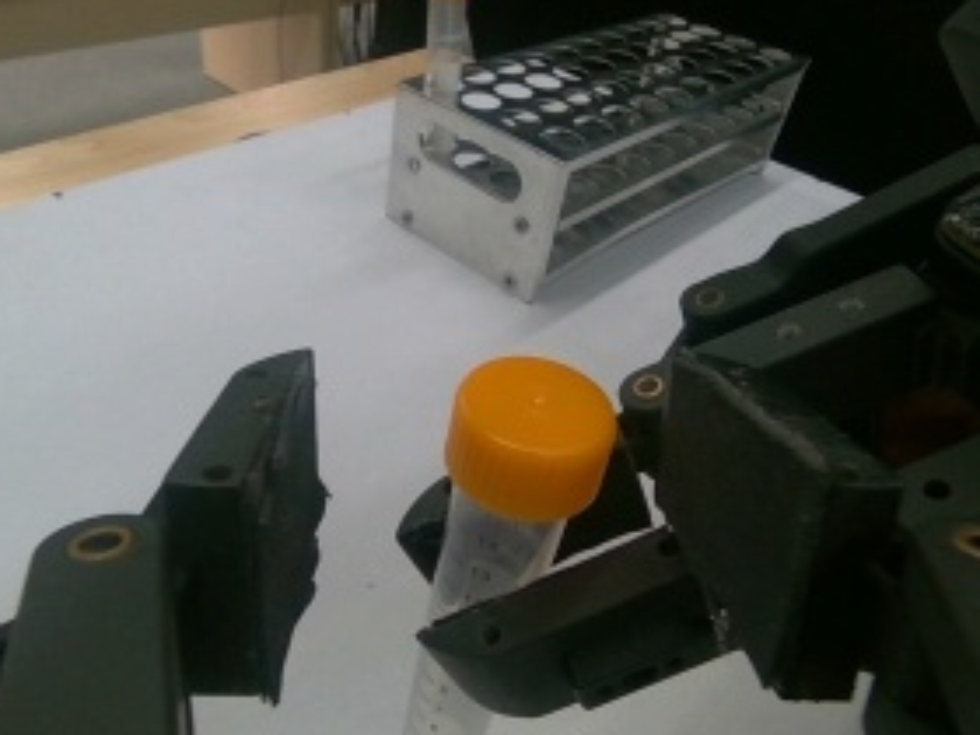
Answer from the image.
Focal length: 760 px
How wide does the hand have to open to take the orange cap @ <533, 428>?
about 0.8 inches
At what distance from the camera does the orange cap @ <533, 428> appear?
about 3.7 inches
